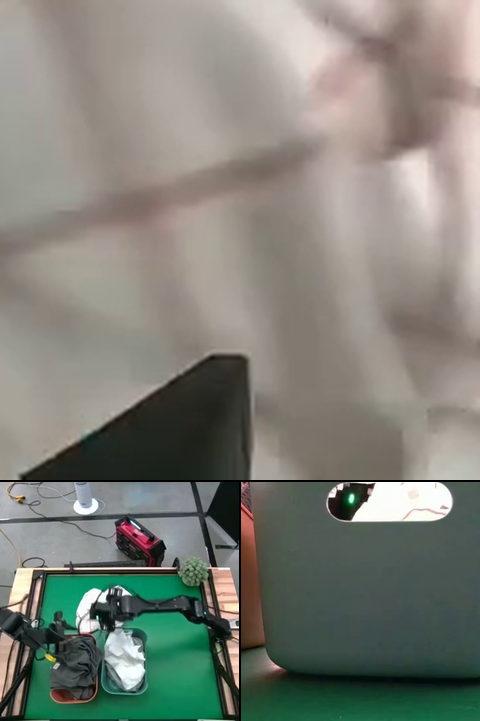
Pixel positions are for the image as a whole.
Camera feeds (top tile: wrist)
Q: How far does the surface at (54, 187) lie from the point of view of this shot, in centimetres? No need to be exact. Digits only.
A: 22
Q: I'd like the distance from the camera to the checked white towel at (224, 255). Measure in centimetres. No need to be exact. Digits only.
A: 22
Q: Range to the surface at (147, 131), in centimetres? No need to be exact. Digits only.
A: 22
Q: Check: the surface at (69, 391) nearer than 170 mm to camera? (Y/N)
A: N.
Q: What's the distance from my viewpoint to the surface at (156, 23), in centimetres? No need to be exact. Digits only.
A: 21
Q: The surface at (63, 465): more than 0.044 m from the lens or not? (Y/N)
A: Y.
